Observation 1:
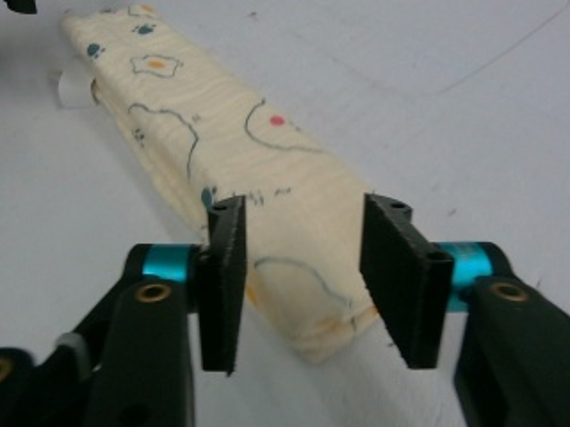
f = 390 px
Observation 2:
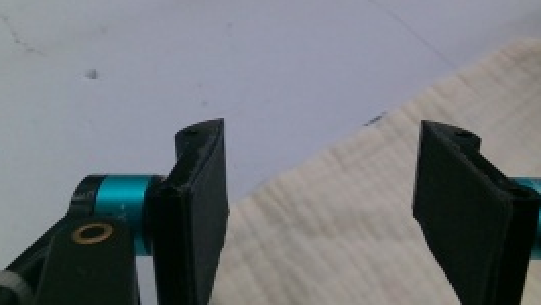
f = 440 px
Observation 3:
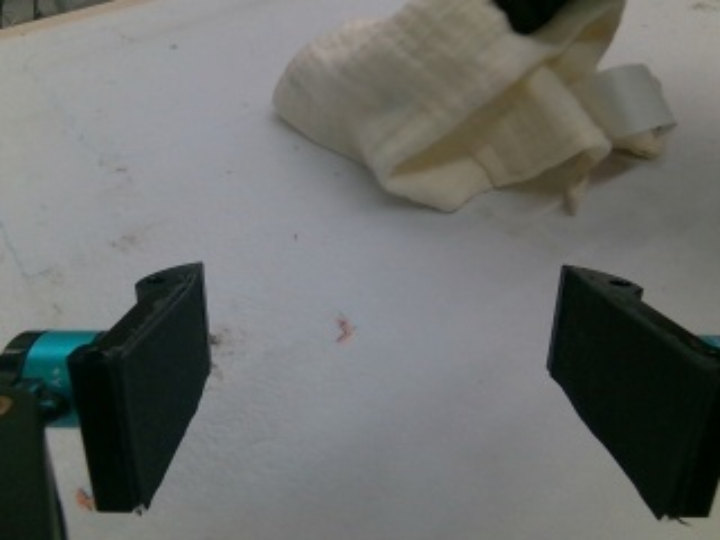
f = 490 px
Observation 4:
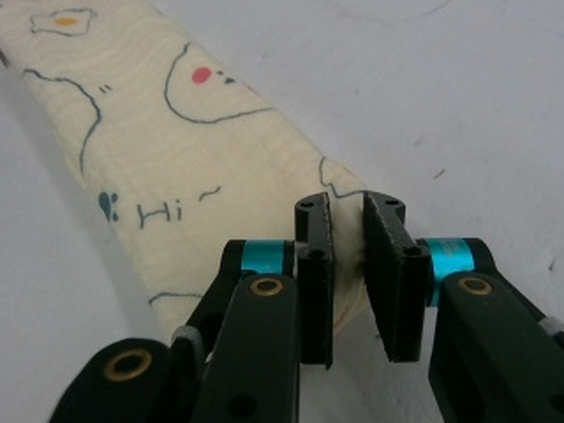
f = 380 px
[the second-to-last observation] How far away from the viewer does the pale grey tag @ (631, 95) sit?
24.3 cm.

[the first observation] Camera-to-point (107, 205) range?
21.4 cm.

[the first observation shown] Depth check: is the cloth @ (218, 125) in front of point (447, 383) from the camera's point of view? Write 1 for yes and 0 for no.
0

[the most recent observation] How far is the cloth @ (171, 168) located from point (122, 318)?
5.4 cm.

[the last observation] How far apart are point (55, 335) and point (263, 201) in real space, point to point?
8.7 cm.

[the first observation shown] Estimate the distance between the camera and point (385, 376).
14.2 cm.

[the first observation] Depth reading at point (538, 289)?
15.1 cm.

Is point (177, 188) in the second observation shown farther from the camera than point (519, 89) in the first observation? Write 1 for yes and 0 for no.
0

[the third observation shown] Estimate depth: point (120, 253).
21.0 cm.

